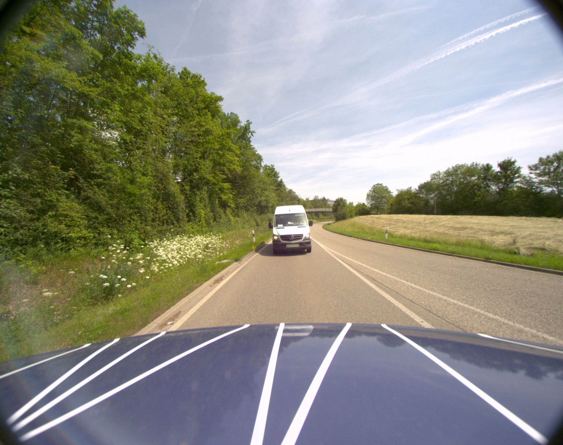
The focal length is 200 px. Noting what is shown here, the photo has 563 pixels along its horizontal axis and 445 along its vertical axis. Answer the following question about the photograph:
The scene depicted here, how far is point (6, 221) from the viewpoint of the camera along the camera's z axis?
4688 mm

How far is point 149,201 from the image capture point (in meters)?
9.05

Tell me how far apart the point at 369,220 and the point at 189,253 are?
32.6m

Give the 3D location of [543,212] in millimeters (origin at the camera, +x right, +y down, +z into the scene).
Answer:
(39602, -1917, 30056)

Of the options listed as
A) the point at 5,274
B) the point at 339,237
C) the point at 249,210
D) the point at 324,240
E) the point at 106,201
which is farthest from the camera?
the point at 249,210

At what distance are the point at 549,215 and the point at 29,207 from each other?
51934 millimetres

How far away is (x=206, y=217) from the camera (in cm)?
1443

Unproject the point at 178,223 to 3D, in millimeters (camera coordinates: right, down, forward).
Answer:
(-5758, -86, 10878)

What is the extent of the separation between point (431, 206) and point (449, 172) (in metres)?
10.9

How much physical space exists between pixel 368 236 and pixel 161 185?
16550mm

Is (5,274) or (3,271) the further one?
(3,271)

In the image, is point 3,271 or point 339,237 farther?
point 339,237

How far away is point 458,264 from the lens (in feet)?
24.0

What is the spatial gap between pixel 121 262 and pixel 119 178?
372 centimetres

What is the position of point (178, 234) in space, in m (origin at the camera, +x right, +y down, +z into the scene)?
(-5.59, 0.54, 10.61)

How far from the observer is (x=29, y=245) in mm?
5095

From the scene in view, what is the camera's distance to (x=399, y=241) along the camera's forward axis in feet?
42.5

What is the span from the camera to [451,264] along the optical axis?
24.2 ft

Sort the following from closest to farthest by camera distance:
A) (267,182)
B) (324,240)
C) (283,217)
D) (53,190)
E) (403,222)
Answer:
(53,190) < (283,217) < (324,240) < (403,222) < (267,182)

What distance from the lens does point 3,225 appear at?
4699mm

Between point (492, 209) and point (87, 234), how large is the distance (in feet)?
181

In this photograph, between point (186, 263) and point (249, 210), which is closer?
point (186, 263)

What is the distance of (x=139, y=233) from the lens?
819 cm
